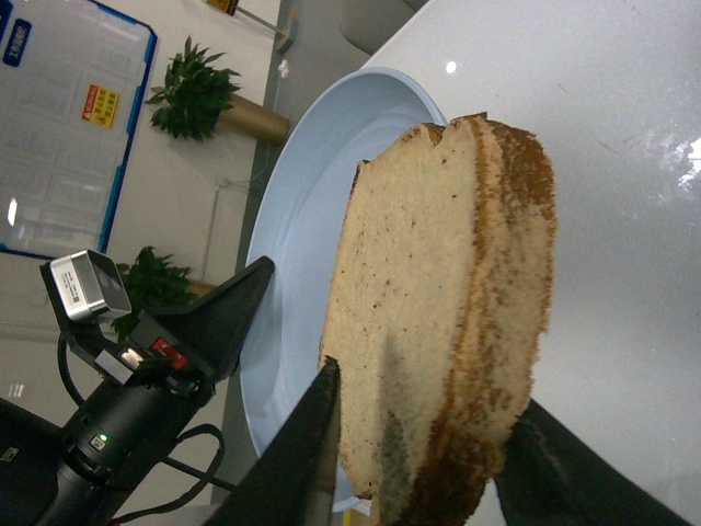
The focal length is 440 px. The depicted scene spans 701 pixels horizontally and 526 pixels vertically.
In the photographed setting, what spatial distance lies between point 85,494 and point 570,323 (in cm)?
39.8

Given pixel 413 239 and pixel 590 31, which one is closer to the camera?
pixel 413 239

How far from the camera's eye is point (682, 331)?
1.080 feet

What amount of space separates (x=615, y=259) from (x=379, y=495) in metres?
0.374

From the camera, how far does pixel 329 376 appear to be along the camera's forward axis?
9.1cm

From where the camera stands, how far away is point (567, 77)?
1.510 feet

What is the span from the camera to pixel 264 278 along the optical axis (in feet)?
0.986

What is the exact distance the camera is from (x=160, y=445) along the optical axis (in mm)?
274

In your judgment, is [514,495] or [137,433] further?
[137,433]

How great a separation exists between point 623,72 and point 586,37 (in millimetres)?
70

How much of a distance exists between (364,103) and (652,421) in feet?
1.057

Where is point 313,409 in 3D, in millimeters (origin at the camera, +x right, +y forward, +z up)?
(-7, 80, -26)

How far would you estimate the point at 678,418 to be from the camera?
32.1 centimetres

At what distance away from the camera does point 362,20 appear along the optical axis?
899 mm

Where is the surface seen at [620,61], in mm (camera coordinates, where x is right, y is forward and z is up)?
(258, 414, 198)

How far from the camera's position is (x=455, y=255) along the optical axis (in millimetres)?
76

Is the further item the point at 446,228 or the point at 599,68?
the point at 599,68

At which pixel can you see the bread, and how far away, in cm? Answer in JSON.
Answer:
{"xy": [438, 274], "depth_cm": 8.1}
